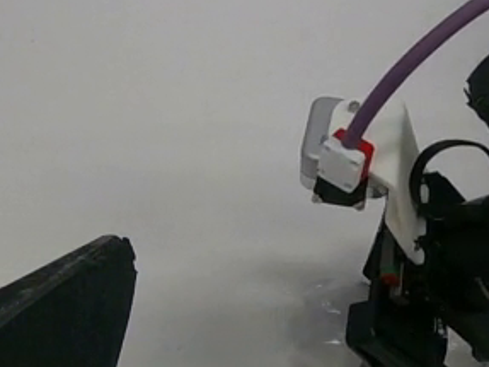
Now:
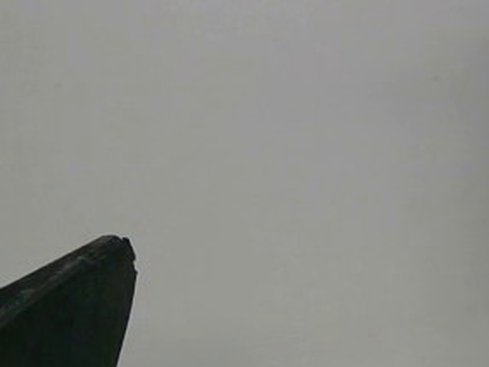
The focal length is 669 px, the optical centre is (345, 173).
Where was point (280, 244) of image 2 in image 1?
[275, 211]
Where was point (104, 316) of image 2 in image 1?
on the gripper
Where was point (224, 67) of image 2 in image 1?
[211, 21]
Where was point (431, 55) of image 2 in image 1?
[430, 7]
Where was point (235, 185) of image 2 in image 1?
[227, 148]
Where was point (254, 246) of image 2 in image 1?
[248, 213]
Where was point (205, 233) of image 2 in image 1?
[195, 200]
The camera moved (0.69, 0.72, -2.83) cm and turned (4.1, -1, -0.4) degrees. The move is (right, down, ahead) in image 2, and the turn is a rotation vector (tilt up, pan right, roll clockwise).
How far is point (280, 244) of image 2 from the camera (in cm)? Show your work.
Match in image 1: (275, 211)
Lens distortion: small
Corrected for the turn = (275, 211) rotated by (-4.1, 1, 0.4) degrees = (286, 259)
Shift in y = 259 - 244 = 15 px
Pixels from centre = 259 - 173 = 86 px
Depth = (focal length * move down - pixels from centre * move ahead) / shift = (669 * 0.72 - 86 * (-2.83)) / 15 = (481.68 - (-243.38)) / 15 = 725.06 / 15 = 48.3 cm
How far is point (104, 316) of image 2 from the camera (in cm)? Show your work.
Match in image 1: it moves with the camera, so can't triangulate
Estimated depth: about 13.3 cm
